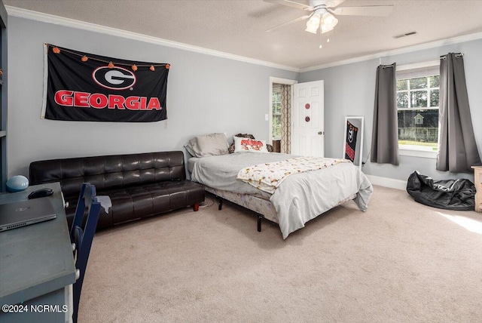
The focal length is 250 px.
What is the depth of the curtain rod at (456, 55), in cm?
372.3
